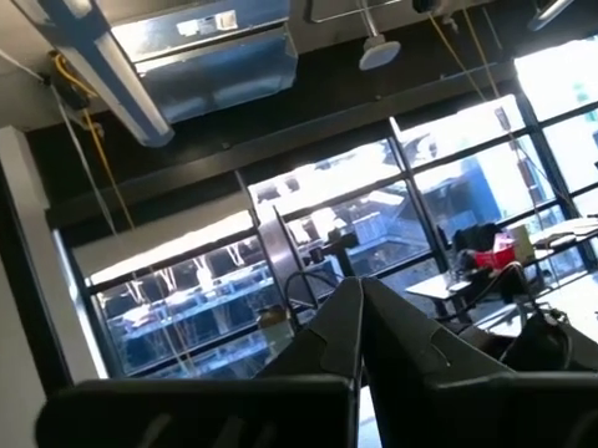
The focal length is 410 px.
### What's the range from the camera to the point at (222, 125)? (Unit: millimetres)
3480 millimetres

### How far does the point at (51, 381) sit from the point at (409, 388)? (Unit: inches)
30.6 inches

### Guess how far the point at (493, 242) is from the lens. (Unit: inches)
113.7 inches

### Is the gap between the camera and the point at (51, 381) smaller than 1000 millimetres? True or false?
true

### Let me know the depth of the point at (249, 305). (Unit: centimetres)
350.2 centimetres

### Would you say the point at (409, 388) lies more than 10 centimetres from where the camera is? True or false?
false

